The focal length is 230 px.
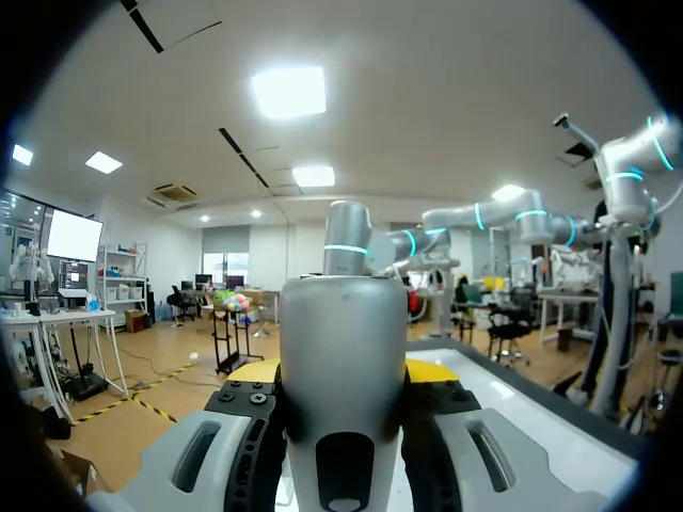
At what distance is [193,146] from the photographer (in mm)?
2008

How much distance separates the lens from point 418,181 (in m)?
3.521

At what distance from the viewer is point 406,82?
1425 millimetres

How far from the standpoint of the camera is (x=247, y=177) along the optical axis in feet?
10.345

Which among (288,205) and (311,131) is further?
(288,205)

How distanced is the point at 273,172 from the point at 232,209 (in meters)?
1.806

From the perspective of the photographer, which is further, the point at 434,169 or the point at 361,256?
the point at 434,169

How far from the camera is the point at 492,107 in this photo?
4.883 ft

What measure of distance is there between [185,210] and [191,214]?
348mm

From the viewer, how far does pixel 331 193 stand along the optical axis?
4111 millimetres

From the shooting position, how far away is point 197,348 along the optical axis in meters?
2.655

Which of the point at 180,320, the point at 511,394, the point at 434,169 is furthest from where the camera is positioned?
the point at 180,320

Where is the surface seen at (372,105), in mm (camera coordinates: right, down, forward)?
(249, -1524, 1769)

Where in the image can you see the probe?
[342, 352]

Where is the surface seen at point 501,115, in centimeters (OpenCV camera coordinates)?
(161.4, -155.4, 156.5)

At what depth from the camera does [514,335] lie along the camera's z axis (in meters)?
1.879

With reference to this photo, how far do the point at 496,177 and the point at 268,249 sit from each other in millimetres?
5174

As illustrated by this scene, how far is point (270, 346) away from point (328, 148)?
301.5cm
